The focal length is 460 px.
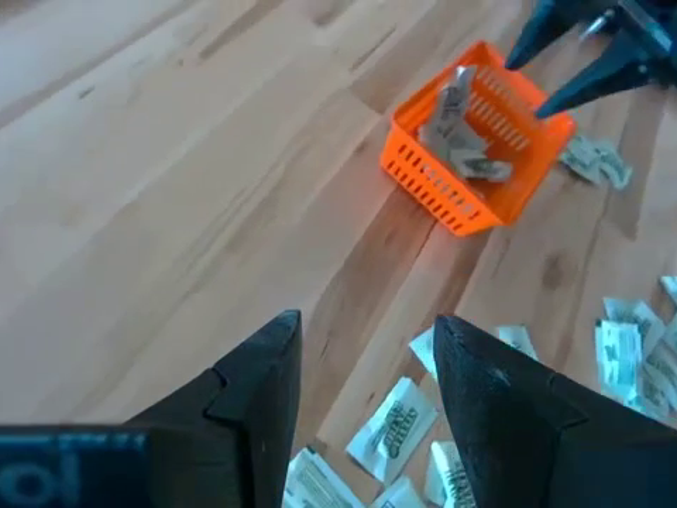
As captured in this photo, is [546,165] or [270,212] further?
[546,165]

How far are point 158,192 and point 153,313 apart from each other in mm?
83

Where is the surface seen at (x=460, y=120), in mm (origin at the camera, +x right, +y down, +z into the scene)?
(105, -115, 396)

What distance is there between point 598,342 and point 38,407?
0.394m

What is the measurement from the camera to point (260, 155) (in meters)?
0.338

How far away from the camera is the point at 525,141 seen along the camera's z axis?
0.419 m

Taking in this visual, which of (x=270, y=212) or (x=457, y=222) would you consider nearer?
(x=270, y=212)

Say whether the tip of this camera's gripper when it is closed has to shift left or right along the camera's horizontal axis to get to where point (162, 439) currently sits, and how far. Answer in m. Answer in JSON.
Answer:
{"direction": "left", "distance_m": 0.024}

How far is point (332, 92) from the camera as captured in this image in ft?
1.275

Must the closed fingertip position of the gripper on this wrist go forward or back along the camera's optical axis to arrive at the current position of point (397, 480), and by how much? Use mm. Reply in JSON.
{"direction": "forward", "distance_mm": 165}

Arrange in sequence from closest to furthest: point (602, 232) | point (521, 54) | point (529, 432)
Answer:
point (529, 432)
point (521, 54)
point (602, 232)

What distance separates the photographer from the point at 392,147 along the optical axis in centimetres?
33.9

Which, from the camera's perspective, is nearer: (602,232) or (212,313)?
(212,313)

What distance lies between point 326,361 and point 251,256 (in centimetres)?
8.5

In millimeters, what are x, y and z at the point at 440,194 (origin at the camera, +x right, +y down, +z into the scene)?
(76, -44, 340)

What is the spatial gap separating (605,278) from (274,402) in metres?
0.414

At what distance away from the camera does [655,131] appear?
541 mm

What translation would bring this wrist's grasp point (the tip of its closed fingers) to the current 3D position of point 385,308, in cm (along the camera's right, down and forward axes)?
(2.4, 1.8, 21.2)

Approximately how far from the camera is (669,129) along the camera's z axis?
1.822ft

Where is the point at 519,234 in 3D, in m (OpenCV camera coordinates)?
(0.156, -0.016, 0.395)

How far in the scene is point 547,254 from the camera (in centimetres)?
39.7

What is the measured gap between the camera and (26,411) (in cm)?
22.6

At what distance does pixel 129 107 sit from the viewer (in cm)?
31.6

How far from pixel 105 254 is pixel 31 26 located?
182mm

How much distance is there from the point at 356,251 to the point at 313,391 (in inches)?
4.11

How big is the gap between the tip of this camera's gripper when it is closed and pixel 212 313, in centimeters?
19.1

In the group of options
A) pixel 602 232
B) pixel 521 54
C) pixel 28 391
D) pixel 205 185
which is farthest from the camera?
pixel 602 232
